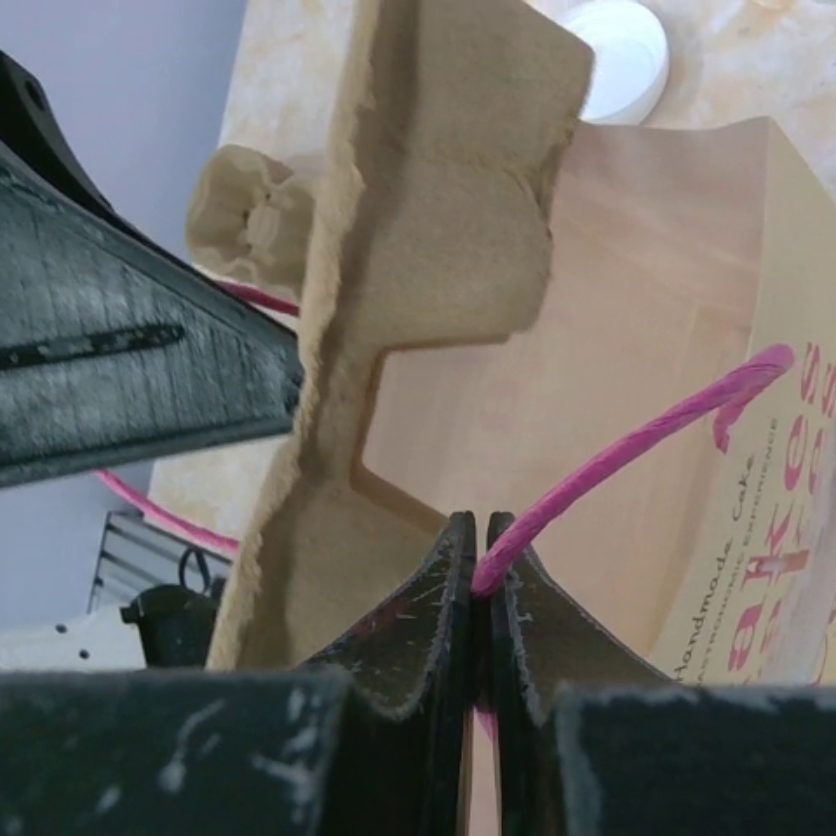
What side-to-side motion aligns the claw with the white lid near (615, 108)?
Right 3.0 in
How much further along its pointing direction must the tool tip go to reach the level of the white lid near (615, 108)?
About 15.2 in
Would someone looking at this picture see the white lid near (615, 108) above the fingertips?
Yes
